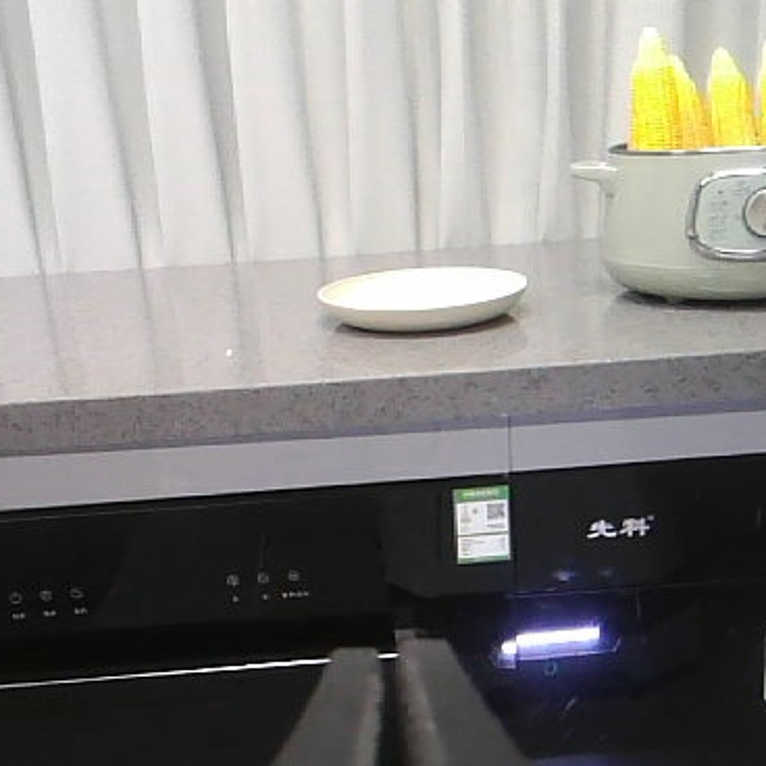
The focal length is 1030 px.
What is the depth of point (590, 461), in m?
0.82
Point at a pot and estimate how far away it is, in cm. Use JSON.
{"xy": [756, 219], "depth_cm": 84.8}
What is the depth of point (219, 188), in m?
1.35
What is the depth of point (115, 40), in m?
1.30
